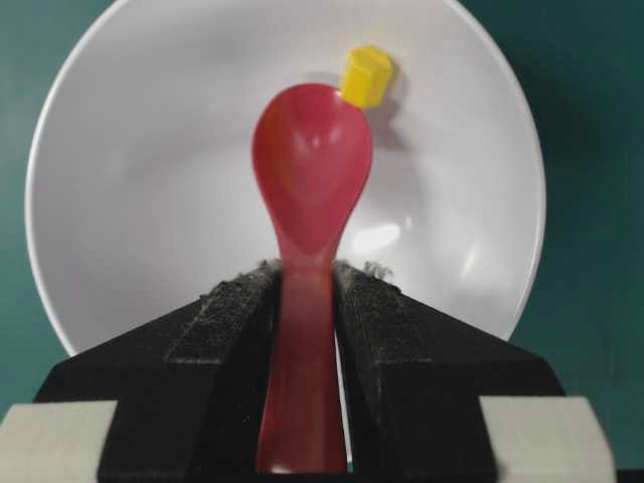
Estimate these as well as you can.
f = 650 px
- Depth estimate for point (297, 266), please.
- ~5.8 inches
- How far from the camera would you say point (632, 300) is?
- ~9.5 inches
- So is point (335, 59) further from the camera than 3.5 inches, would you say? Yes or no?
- yes
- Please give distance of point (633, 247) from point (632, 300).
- ~0.8 inches
